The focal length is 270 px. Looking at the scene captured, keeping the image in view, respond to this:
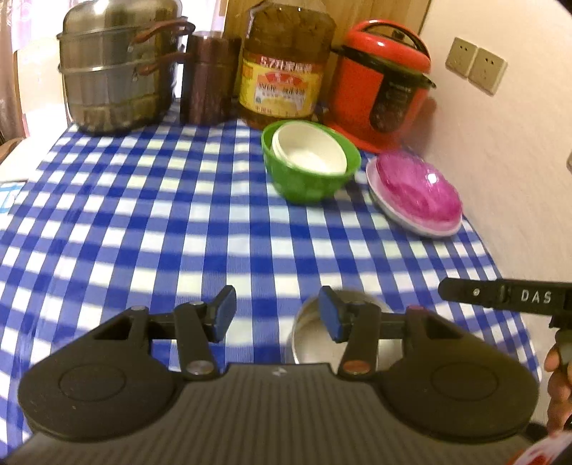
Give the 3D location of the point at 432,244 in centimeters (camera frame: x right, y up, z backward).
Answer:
(26.0, -3.0, -39.3)

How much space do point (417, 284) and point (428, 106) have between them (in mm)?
494

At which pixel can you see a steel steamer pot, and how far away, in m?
(114, 72), 0.337 m

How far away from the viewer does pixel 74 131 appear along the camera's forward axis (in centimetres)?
42.3

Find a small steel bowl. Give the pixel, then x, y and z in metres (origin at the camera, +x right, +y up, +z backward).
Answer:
(314, 343), at (0.036, -0.117, -0.245)

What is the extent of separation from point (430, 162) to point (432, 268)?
352 mm

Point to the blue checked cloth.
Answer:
[161, 222]

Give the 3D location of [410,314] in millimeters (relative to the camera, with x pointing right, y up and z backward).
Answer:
(49, -32, -85)

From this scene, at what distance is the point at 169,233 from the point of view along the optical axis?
1.049 ft

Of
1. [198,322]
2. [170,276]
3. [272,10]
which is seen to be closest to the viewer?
[198,322]

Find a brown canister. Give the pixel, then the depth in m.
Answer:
(207,79), 0.451 m

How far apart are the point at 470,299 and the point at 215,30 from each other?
62.1 cm

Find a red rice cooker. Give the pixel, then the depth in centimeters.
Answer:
(379, 89), 43.5 centimeters

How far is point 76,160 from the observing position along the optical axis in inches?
14.62

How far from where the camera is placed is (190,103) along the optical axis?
485 mm

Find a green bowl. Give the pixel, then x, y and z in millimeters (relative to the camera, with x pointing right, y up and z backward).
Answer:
(307,182), at (38, 57, -340)

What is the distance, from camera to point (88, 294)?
9.31 inches

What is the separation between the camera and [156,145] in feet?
1.44

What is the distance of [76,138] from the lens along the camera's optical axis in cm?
41.1

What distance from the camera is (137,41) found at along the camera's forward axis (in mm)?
294

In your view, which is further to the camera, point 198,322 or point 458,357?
point 198,322

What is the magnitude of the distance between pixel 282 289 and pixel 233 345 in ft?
0.28

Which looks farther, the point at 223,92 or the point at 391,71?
the point at 223,92
